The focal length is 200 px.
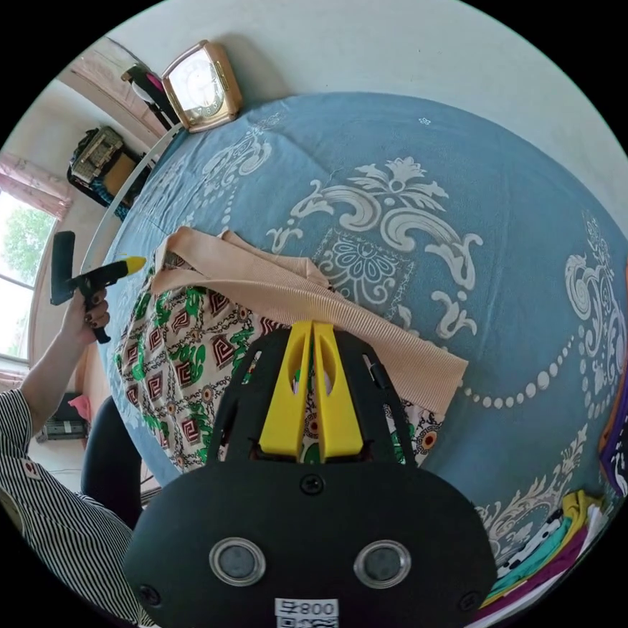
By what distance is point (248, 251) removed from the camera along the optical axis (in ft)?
1.171

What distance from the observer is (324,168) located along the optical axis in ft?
1.181

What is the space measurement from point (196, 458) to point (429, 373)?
42.6 cm

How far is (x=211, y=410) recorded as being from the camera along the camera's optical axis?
11.90 inches

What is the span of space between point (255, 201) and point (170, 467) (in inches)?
24.88

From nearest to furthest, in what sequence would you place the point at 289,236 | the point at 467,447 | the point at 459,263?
the point at 467,447
the point at 459,263
the point at 289,236

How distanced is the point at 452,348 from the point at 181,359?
47.3cm

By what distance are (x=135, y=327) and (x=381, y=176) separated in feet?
2.240

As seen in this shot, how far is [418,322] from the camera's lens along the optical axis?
24.6 centimetres

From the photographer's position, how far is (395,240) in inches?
11.12

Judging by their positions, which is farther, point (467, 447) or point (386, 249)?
point (386, 249)

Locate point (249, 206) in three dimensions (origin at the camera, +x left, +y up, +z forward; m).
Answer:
(0.142, 0.243, 0.404)

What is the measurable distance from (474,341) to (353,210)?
0.274 metres

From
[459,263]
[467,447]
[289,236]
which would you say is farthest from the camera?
[289,236]

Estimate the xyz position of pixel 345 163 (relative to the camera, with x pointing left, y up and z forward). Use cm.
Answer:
(-6.5, 30.8, 34.7)

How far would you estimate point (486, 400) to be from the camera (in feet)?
0.617

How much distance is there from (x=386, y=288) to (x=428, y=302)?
0.061 m

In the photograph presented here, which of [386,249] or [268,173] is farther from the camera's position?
[268,173]

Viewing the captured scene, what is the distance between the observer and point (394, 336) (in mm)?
224

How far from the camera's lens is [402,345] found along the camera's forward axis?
0.729 feet

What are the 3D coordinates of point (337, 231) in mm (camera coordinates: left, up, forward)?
(-38, 137, 317)

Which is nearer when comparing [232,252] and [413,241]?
[413,241]

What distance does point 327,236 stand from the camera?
0.320 m
